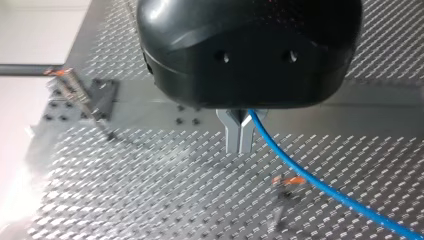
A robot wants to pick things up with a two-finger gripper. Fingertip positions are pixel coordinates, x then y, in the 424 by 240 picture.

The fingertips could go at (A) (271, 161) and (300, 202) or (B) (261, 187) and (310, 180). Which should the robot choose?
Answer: B

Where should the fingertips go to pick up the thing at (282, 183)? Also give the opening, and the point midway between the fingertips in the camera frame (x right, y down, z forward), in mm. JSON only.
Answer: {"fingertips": [[267, 174], [303, 193]], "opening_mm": 59, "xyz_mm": [107, 87, 463]}

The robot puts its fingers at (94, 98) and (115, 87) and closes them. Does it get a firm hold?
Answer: No

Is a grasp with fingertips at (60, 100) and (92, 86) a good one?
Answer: Yes

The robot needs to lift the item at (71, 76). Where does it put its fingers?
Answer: [[60, 93], [88, 79]]

